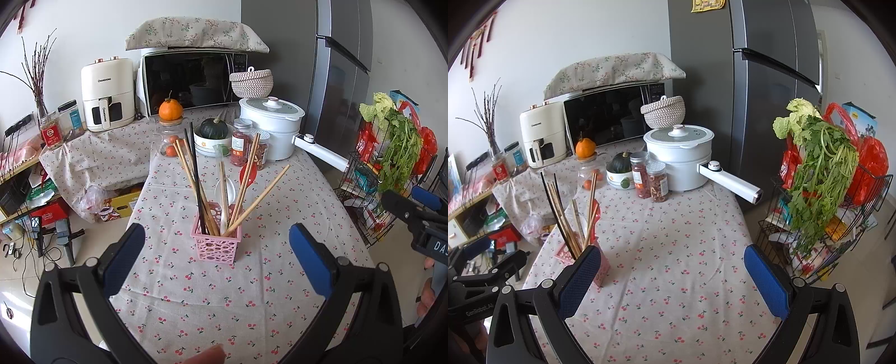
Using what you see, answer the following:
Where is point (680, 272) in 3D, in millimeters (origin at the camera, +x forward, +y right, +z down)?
(350, 15, 164)

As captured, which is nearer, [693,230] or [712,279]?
[712,279]

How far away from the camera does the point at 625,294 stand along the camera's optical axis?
309mm

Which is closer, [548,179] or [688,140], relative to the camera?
[688,140]

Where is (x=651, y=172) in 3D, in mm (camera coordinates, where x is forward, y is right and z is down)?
(489, -65, -69)

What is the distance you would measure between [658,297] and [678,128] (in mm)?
483

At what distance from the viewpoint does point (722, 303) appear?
0.916ft

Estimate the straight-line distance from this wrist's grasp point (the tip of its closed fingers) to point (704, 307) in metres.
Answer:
0.236

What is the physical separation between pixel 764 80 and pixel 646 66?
1.574 feet

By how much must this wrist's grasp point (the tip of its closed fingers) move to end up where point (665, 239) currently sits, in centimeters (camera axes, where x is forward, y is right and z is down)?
(30.5, -2.1, 7.1)

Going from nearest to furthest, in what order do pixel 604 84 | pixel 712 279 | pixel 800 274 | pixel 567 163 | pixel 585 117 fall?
pixel 712 279 → pixel 800 274 → pixel 604 84 → pixel 585 117 → pixel 567 163

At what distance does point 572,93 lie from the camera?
0.503 meters

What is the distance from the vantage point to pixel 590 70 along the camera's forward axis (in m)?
0.476

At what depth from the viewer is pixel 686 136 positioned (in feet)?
1.726

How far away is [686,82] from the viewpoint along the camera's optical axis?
0.787 meters

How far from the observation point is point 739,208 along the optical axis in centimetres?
51.5

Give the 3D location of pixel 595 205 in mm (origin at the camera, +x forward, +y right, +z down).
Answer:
(288, -140, 15)

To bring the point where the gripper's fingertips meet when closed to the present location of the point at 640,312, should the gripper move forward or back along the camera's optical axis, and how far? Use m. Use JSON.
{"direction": "forward", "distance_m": 0.146}

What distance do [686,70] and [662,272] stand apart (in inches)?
36.94

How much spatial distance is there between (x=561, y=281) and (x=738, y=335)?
1.000 feet

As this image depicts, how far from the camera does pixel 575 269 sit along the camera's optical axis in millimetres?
76

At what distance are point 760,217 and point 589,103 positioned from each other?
100.9cm

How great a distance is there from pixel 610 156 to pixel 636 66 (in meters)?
0.412

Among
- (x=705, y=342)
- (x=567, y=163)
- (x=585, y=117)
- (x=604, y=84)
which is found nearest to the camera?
(x=705, y=342)

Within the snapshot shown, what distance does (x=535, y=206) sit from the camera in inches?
26.07

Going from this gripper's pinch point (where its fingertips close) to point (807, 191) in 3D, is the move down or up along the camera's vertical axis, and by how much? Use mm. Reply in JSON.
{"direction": "up", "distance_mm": 47}

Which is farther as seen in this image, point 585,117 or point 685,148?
point 585,117
